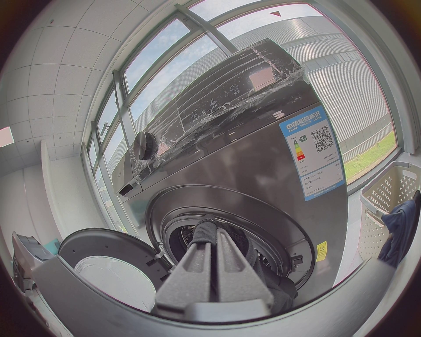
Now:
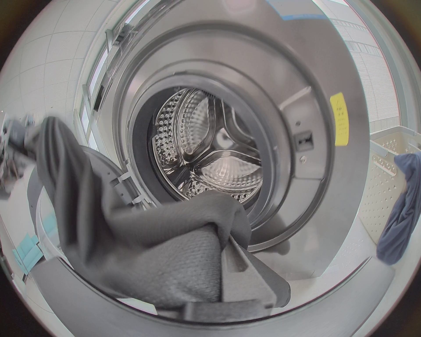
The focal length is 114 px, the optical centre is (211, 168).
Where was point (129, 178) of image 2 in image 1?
[163, 256]
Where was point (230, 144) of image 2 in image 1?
hidden
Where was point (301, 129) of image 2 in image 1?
[296, 255]
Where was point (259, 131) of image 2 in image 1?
[271, 258]
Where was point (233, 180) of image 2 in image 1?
hidden
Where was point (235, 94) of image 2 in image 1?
[259, 243]
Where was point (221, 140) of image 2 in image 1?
hidden
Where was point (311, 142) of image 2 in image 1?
[301, 260]
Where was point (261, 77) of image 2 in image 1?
[277, 234]
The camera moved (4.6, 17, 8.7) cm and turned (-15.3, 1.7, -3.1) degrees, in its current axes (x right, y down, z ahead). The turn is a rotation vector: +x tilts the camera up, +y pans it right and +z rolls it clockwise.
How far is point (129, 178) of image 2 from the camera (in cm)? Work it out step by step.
In image 1: (163, 256)
Lens distortion: too large to triangulate
Depth ≈ 28.7 cm
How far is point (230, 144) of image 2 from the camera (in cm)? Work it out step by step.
In image 1: hidden, so can't triangulate
Depth ≈ 43.3 cm
